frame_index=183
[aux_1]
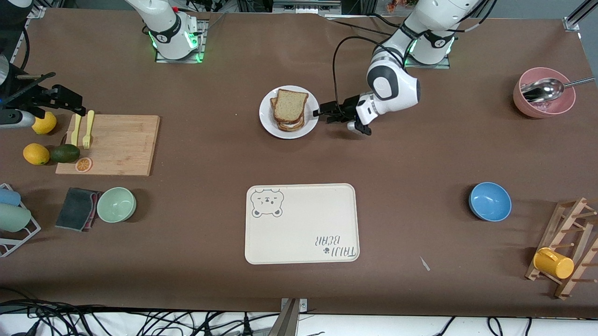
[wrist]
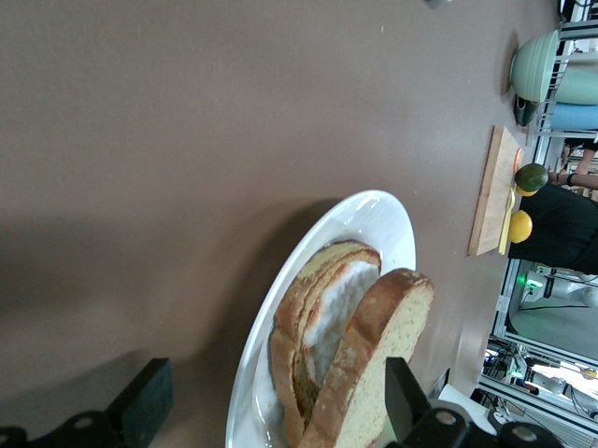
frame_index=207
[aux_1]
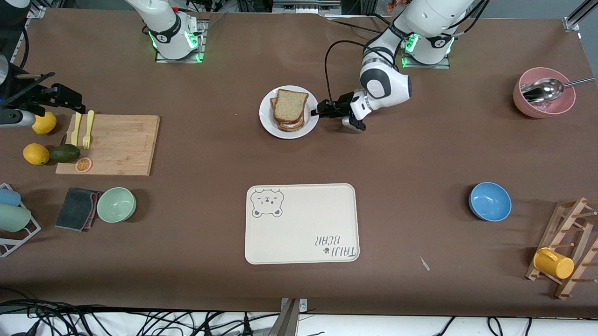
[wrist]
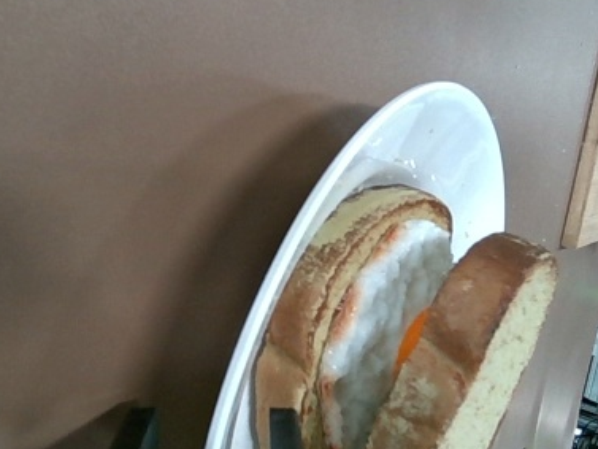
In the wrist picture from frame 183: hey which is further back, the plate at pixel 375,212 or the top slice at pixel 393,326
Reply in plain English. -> The plate, I'd say.
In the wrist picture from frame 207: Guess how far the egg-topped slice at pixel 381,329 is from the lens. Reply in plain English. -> I'd estimate 20.0 centimeters.
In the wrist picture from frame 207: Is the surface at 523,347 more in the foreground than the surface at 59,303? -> No.
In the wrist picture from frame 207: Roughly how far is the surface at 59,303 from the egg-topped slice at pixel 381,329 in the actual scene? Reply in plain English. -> 10.6 centimeters
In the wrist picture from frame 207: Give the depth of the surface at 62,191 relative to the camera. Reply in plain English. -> The surface at 62,191 sits about 12.5 centimeters away.
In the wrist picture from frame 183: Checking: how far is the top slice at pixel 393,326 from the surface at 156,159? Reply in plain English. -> Close to 15.2 centimeters.
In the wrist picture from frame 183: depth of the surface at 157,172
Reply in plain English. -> The camera is 14.7 centimeters from the surface at 157,172.
